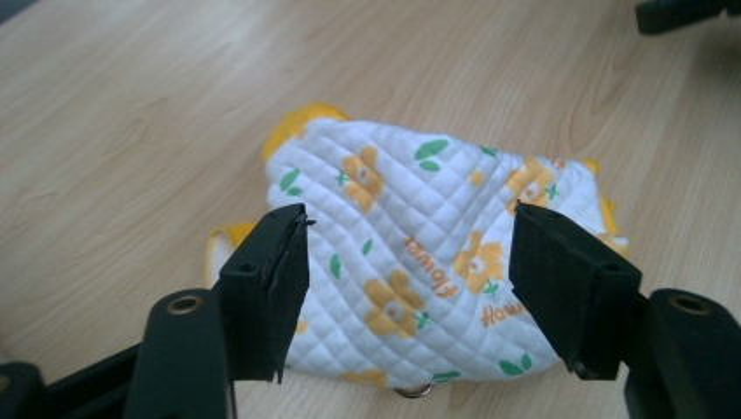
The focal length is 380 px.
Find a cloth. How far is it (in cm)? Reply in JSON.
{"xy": [420, 262], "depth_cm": 16.0}
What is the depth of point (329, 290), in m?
0.18
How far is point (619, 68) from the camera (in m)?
0.29
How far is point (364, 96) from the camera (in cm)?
28.1
